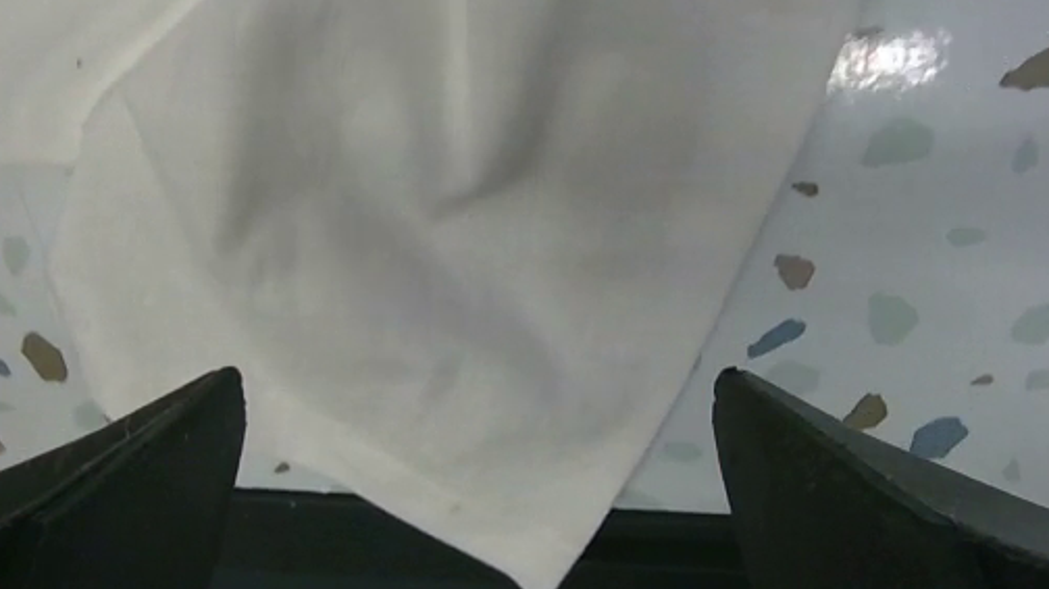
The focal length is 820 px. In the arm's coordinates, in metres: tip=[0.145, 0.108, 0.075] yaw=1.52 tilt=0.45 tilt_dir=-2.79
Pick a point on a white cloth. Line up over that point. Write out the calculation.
White cloth: pixel (448, 167)
Where the gripper would land: (531, 242)
Offset right in the picture ≈ -0.021 m
Offset up in the picture ≈ 0.019 m
Picture right, in the arm's axes = (cos(yaw), sin(yaw)) = (cos(1.52), sin(1.52)) = (0.051, 0.999)
Picture up, in the arm's axes = (-sin(yaw), cos(yaw)) = (-0.999, 0.051)
Move = offset right × picture right + offset up × picture up = -0.021 × (0.051, 0.999) + 0.019 × (-0.999, 0.051) = (-0.020, -0.020) m
Goal = tip + move = (0.145, 0.108) + (-0.020, -0.020) = (0.125, 0.088) m
Distance to move = √((-0.020)² + (-0.020)²) = 0.028 m
Already lined up (within 0.02 m)? 0.028 ≥ 0.02, so no
